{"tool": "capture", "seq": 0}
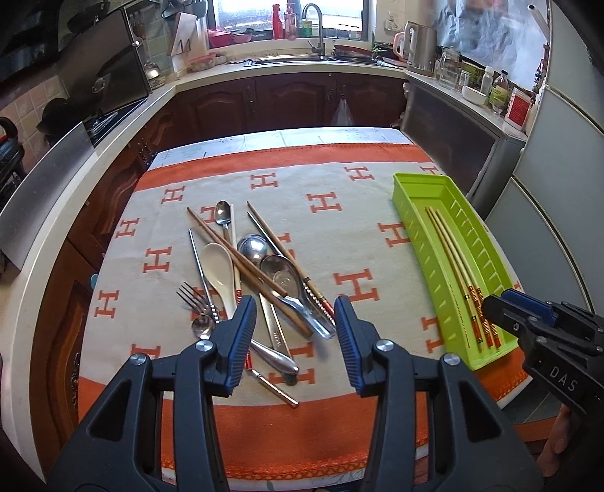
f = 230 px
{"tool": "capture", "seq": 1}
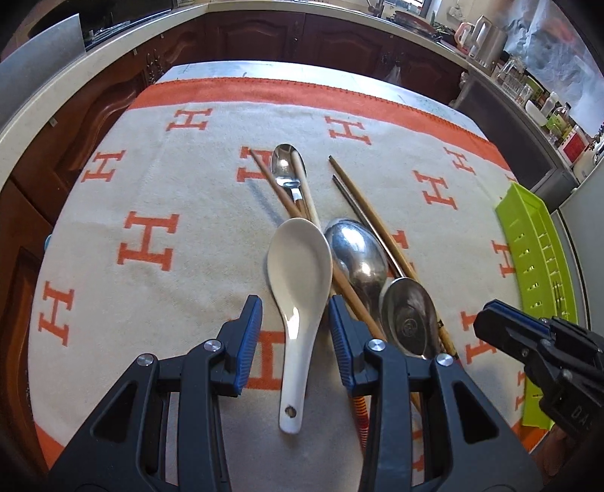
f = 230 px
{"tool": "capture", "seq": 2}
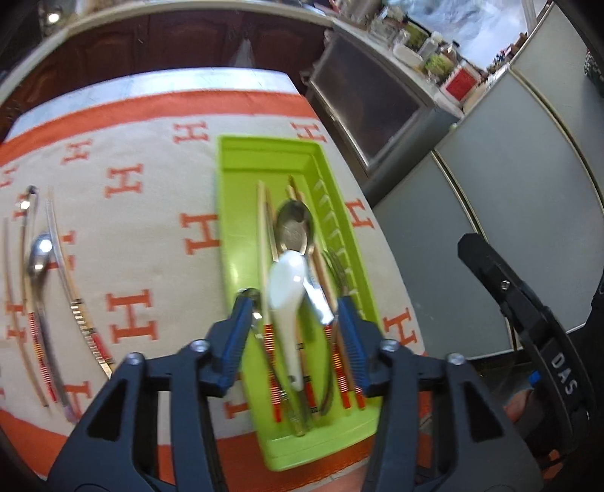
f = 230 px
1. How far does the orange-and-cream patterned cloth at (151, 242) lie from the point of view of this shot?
186mm.
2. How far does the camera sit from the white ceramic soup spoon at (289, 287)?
182mm.
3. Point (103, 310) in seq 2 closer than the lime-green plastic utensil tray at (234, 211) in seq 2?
Yes.
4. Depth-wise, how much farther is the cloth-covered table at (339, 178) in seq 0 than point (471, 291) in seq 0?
157mm.
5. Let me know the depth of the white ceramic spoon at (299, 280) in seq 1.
129mm.
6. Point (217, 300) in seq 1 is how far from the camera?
129mm.
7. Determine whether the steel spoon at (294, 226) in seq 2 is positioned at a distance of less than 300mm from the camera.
Yes.
